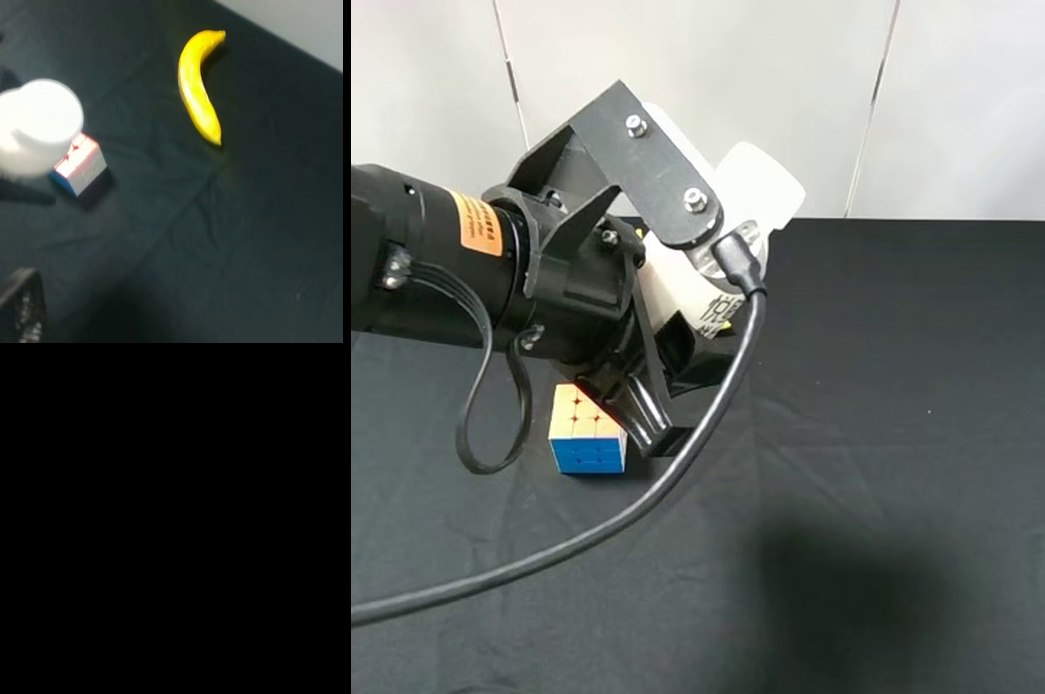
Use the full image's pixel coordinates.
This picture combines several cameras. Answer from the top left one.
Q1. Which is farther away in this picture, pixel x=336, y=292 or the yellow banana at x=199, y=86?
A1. The yellow banana at x=199, y=86 is further.

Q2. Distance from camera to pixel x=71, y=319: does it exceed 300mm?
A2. yep

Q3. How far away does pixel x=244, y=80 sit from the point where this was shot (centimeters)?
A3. 64.8cm.

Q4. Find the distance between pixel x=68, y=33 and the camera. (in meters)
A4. Pixel x=68, y=33 sits about 0.688m away.

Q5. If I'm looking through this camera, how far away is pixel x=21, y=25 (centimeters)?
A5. Close to 69.6cm.

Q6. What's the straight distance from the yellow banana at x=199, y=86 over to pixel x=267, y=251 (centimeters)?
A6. Close to 24.3cm.

